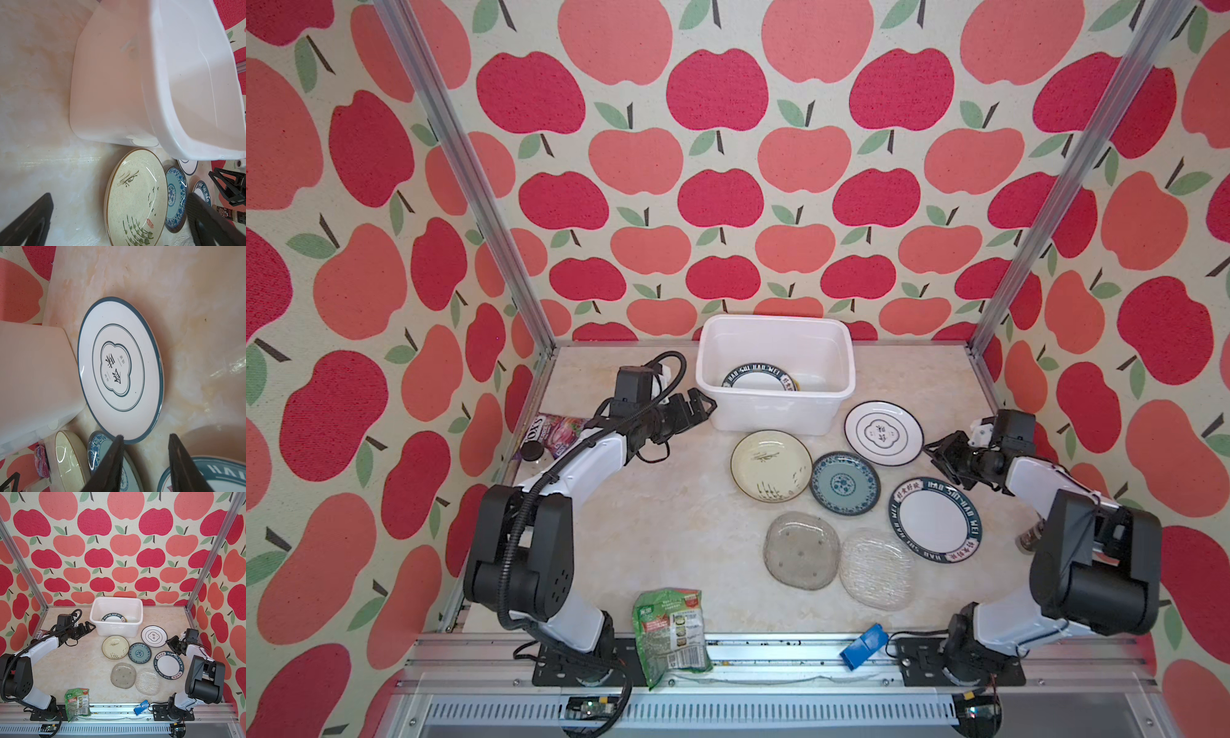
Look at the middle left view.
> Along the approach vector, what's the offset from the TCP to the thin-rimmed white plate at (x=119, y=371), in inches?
4.3in
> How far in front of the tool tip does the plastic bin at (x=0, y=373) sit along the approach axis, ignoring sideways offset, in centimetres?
9.9cm
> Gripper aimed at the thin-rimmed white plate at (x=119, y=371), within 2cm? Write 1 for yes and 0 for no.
0
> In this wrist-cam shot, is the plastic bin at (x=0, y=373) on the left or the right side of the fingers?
left
